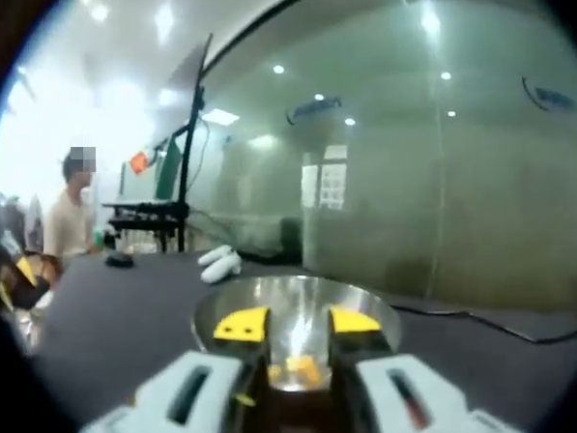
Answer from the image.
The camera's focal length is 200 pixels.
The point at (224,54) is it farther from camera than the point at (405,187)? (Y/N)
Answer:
Y.
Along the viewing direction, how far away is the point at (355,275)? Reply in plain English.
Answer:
The depth is 529 mm.
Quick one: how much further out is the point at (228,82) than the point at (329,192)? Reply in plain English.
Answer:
Roughly 483 mm.
